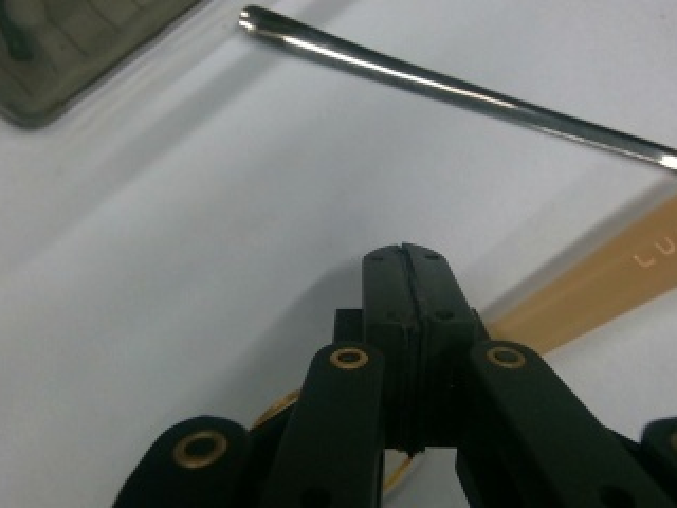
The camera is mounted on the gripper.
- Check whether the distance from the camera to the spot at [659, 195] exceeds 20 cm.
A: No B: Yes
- A
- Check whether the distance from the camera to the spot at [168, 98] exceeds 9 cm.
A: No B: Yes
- B
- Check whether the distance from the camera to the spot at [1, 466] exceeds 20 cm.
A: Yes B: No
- B
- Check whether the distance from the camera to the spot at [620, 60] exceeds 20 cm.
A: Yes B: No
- B
